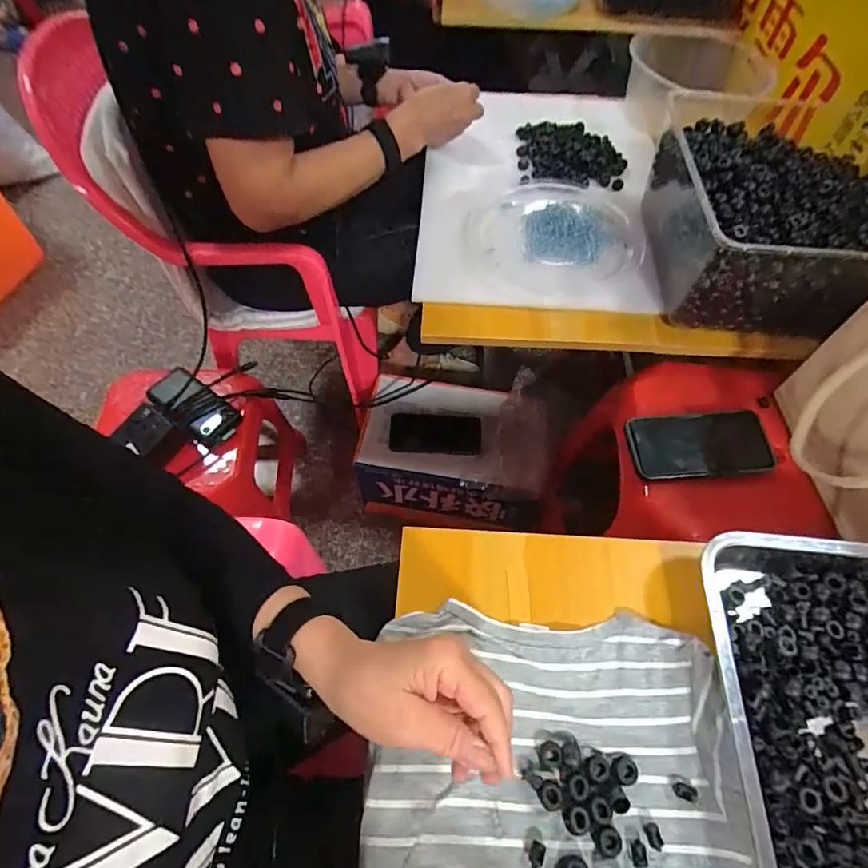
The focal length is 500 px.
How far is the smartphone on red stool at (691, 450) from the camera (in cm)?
58.3
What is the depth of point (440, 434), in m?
0.897
